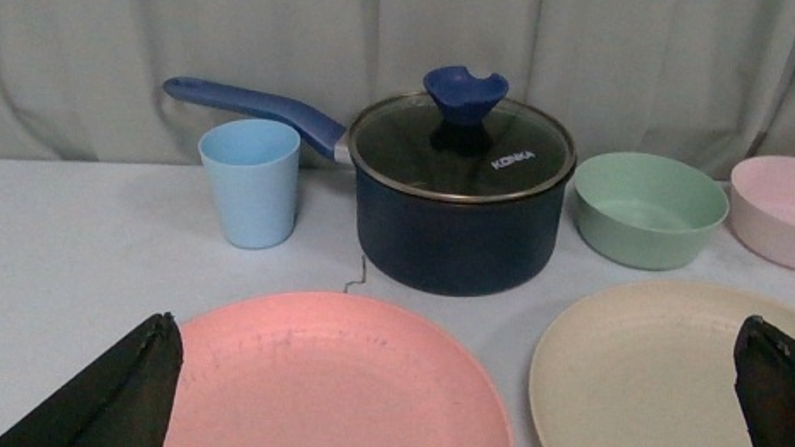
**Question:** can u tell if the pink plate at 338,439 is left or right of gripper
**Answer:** left

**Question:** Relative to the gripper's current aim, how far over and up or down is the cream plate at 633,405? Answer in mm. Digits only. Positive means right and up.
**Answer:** +143, -253

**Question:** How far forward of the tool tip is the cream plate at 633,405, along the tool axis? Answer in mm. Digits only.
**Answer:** 206

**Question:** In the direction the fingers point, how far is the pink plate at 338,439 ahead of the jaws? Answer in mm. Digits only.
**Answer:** 184

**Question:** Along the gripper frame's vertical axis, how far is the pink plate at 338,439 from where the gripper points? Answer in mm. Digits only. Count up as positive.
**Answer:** -254

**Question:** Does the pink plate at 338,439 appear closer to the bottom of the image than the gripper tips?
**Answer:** yes

